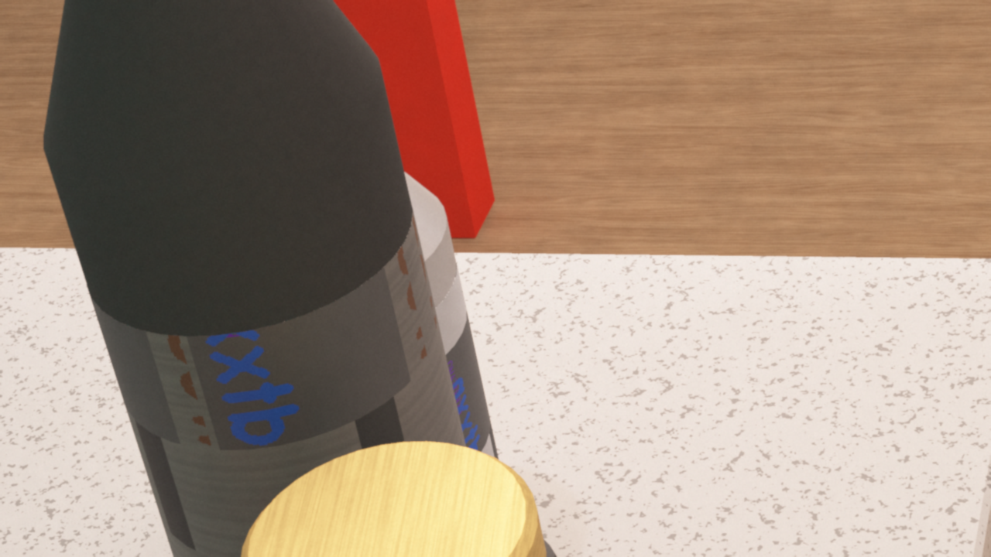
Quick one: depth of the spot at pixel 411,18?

About 7.6 feet.

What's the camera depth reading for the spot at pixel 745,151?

I'd estimate 8.2 feet.

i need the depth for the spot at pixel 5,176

It's roughly 9.0 feet from the lens.

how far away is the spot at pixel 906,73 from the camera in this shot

8.5 feet.

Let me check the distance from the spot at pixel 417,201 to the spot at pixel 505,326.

0.5 feet or so.

